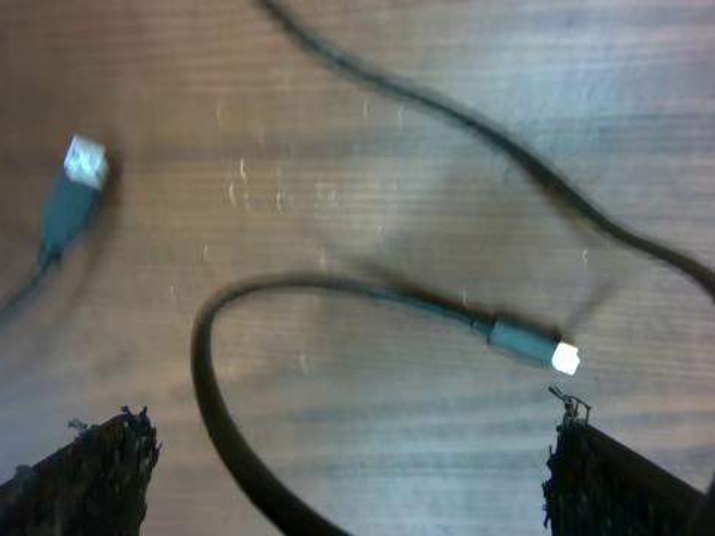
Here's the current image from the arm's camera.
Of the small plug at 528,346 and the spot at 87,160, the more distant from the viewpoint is the spot at 87,160.
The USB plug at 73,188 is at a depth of 20.2 cm.
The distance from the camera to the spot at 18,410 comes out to 23.7 cm.
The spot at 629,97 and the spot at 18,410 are 29.6 cm apart.
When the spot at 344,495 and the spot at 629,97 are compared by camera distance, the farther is the spot at 344,495.
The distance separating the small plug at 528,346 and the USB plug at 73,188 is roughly 19.3 cm.
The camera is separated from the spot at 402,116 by 17.2 cm.
